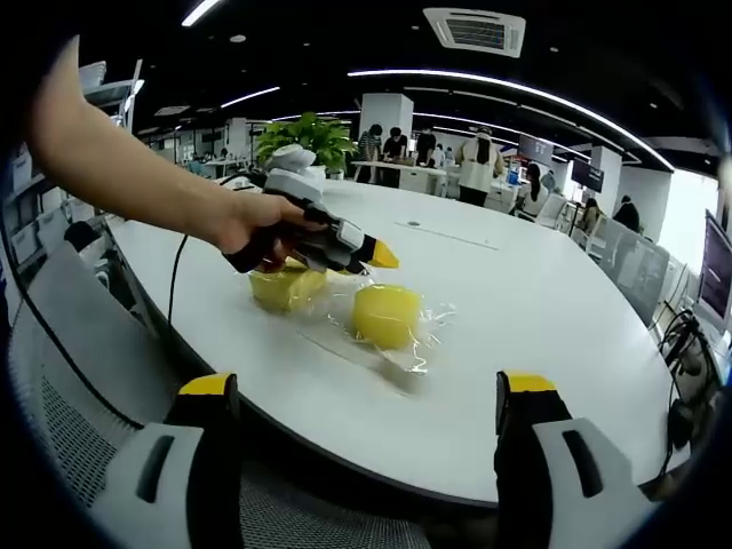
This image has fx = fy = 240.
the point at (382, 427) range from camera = 17 centimeters
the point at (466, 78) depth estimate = 286 centimeters
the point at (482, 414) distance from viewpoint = 18 centimeters
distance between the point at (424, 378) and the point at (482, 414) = 7 centimeters
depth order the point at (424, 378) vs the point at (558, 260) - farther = The point at (558, 260)
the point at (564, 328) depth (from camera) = 29 centimeters
